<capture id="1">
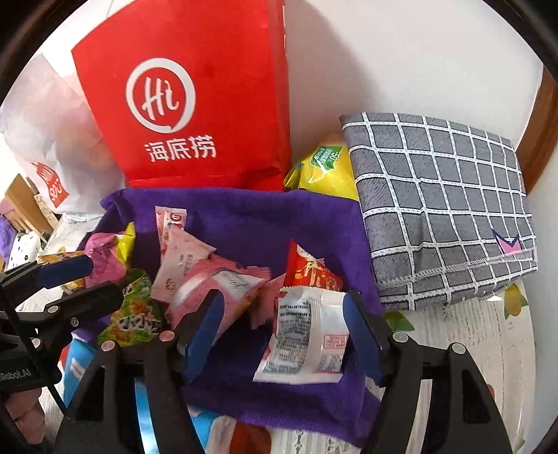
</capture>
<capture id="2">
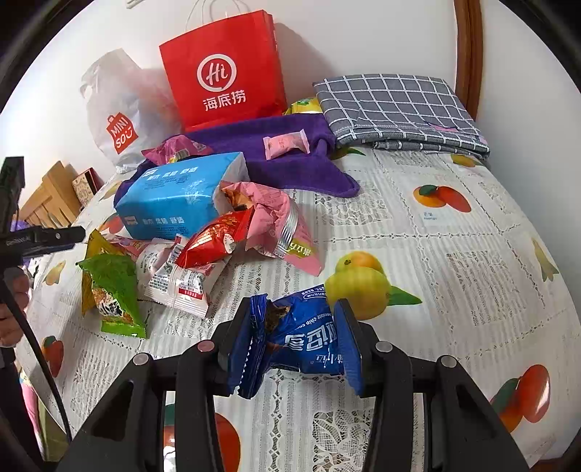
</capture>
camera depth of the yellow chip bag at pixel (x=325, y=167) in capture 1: 233 mm
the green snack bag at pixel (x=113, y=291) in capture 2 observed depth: 138 mm
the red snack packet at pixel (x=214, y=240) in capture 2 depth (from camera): 166 mm
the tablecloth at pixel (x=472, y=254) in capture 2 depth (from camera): 168 mm
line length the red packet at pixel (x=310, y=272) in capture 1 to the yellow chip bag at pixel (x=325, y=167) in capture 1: 130 mm
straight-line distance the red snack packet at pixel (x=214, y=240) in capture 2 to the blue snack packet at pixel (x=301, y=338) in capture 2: 105 mm
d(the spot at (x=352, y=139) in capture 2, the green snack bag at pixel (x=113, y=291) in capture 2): 353 mm
